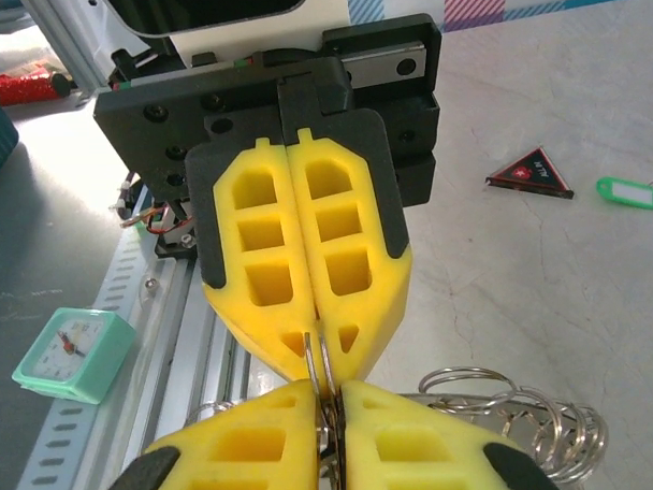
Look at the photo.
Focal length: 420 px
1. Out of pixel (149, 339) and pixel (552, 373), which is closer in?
Pixel (552, 373)
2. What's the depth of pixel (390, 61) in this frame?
13.0 cm
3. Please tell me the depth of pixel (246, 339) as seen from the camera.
9.8 cm
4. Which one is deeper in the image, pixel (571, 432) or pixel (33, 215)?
Pixel (33, 215)
